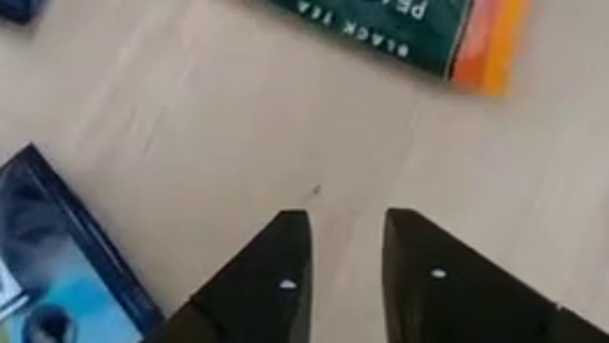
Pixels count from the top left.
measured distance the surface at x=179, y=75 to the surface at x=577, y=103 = 0.083 m.
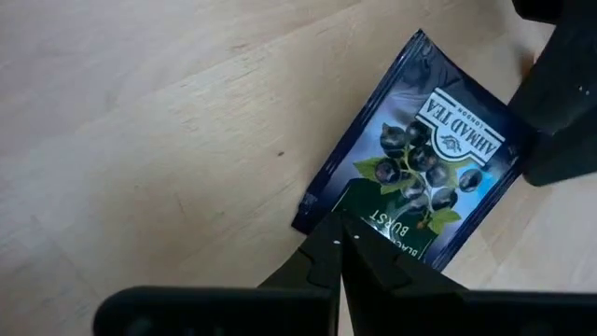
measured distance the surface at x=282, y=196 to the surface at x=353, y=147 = 0.029 m.
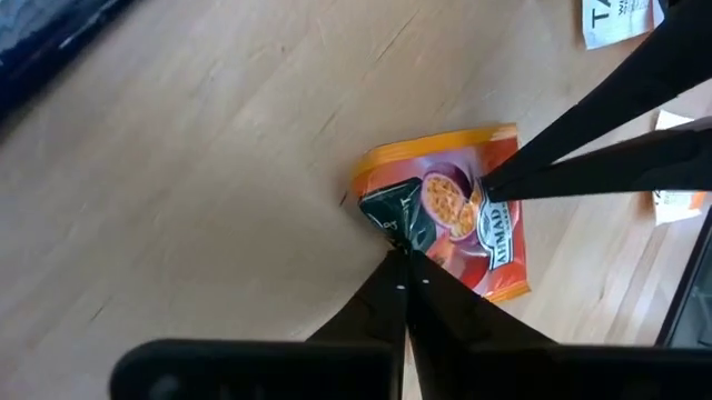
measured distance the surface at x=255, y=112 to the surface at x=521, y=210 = 0.095 m.
